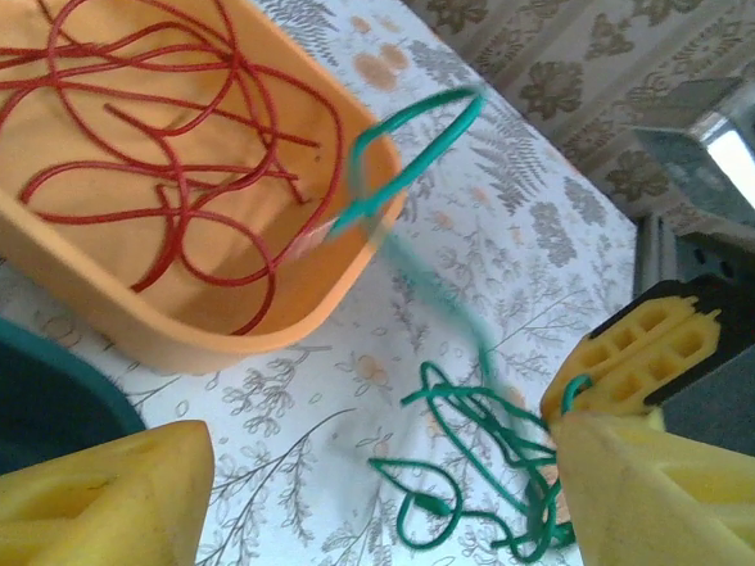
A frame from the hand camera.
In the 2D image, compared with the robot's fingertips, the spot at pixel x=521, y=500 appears lower.
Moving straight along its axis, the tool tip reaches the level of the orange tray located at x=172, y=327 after 59 millimetres.
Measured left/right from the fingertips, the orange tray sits 64 millimetres to the left.
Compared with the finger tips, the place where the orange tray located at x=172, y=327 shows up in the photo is higher.
